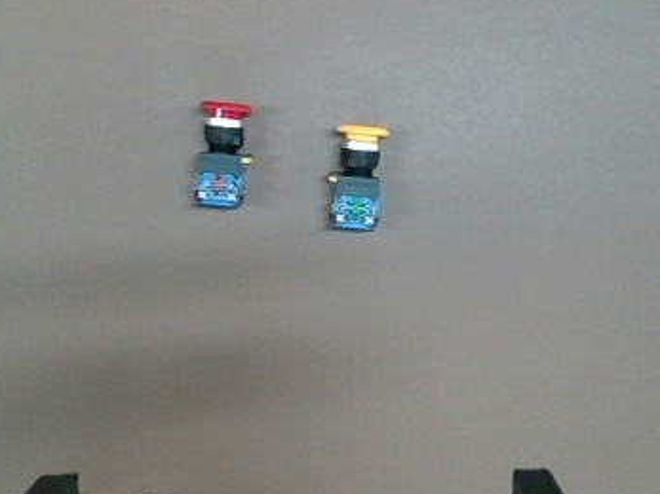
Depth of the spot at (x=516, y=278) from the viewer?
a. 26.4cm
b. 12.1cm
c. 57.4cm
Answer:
c.
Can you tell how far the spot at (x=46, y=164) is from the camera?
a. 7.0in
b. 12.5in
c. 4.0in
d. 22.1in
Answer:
d.
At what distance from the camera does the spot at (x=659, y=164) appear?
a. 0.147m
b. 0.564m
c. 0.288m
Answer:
b.
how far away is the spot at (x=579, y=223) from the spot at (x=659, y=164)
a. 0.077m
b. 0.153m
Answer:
a.
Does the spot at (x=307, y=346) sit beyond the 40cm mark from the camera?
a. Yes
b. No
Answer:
a.
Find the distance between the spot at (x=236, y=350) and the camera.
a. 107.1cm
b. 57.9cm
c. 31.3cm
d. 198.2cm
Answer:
b.
